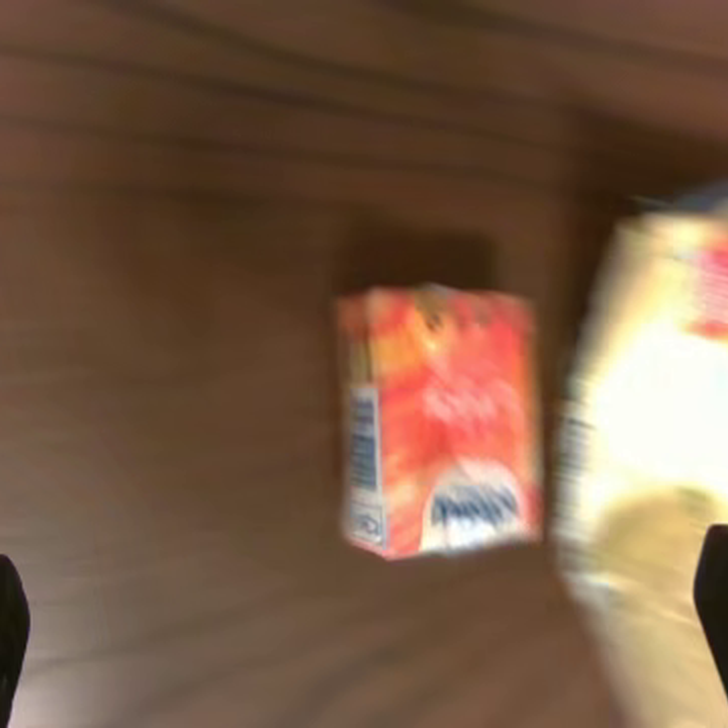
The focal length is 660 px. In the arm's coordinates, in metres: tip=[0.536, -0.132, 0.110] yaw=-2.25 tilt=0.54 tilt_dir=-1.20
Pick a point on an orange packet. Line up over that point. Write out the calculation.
Orange packet: pixel (437, 377)
Where the gripper would land: (240, 483)
Offset right in the picture ≈ 0.054 m
Offset up in the picture ≈ 0.033 m
Picture right, in the arm's axes = (cos(yaw), sin(yaw)) = (cos(-2.25), sin(-2.25)) = (-0.628, -0.778)
Picture up, in the arm's axes = (-sin(yaw), cos(yaw)) = (0.778, -0.628)
Move = offset right × picture right + offset up × picture up = 0.054 × (-0.628, -0.778) + 0.033 × (0.778, -0.628) = (-0.008, -0.063) m
Goal = tip + move = (0.536, -0.132) + (-0.008, -0.063) = (0.528, -0.195) m
Length of the move = √((-0.008)² + (-0.063)²) = 0.064 m
Lined up already (within 0.02 m)? 0.064 ≥ 0.02, so no
